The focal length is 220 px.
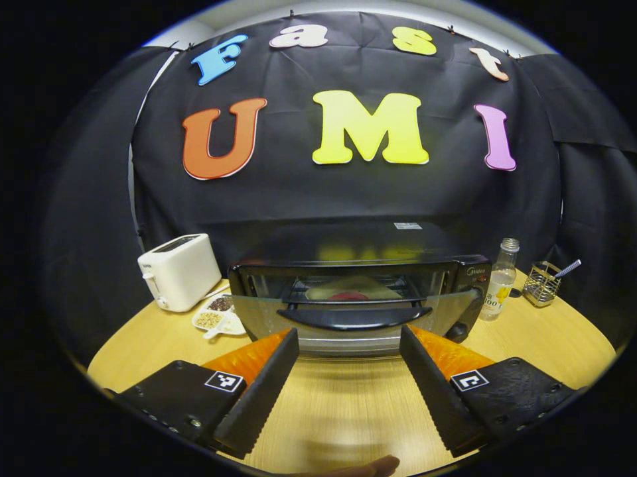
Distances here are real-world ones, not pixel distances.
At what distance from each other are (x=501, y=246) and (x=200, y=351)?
0.575 m

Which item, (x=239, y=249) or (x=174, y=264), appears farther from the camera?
(x=239, y=249)

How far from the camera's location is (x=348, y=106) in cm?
49.6

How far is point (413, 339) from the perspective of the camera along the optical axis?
11.0cm

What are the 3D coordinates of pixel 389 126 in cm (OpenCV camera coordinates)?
(18.6, -36.3, 50.0)

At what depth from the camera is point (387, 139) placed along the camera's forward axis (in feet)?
1.667

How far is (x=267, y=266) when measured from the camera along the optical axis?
22.7 centimetres

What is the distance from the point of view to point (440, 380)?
6.1cm

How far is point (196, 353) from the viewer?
282 millimetres

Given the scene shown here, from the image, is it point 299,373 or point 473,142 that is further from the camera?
point 473,142

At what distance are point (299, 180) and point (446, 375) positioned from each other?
0.553 metres

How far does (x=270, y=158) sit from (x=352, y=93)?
333 mm

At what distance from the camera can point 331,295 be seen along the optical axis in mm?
361

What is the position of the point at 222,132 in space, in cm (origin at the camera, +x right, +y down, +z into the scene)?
(-30.7, -36.2, 52.8)

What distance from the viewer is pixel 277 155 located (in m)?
0.536

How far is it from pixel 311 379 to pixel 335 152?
22.42 inches

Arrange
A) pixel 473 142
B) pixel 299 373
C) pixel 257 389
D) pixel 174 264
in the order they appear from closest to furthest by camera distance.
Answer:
pixel 257 389, pixel 299 373, pixel 174 264, pixel 473 142

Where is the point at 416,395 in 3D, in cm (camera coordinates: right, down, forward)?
(11.7, 23.7, 18.2)

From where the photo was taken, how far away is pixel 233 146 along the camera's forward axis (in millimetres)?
534

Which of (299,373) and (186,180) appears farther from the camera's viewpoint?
(186,180)

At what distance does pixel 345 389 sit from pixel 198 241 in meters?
0.473

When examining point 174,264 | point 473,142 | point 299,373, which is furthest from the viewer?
point 473,142

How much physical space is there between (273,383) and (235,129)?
0.672 meters
